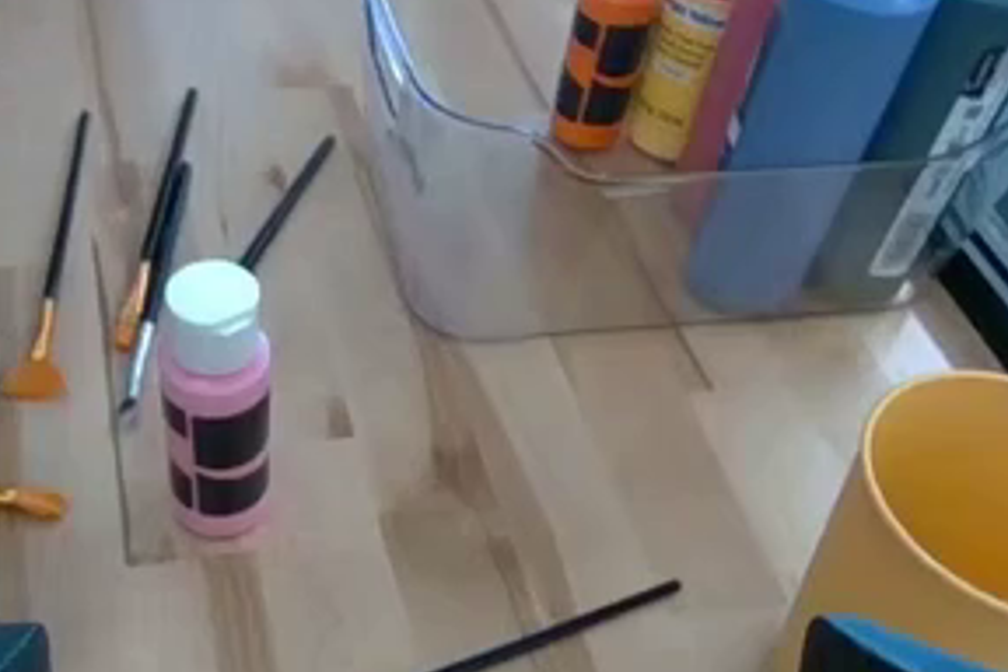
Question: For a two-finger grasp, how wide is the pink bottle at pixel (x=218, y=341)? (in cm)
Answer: 3.1cm

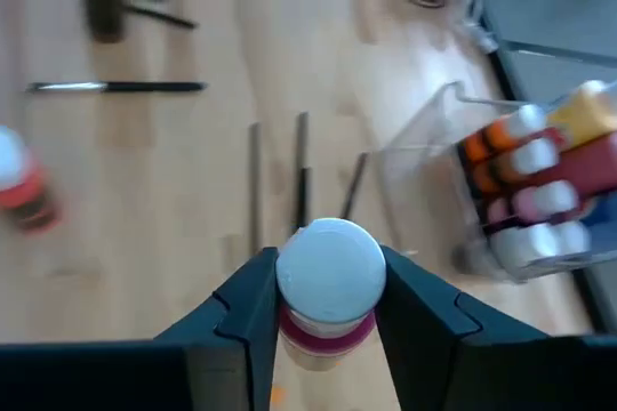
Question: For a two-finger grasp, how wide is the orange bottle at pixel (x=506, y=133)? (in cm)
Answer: 3.0cm

